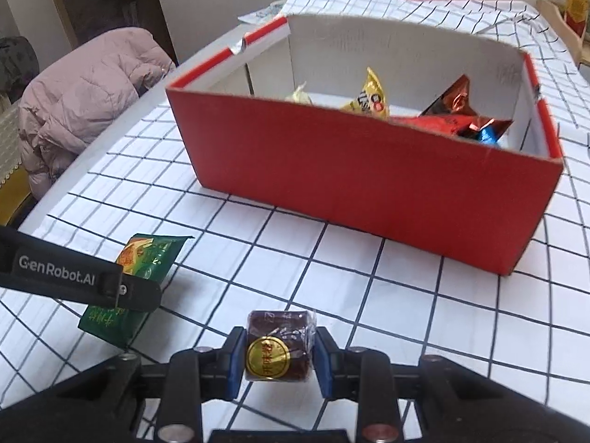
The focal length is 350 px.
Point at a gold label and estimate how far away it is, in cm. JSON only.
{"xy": [267, 355], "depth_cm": 13.4}
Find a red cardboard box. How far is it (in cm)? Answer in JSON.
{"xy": [462, 199], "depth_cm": 18.6}
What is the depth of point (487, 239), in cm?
20.0
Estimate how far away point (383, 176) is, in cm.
20.5
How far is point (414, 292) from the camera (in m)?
0.225
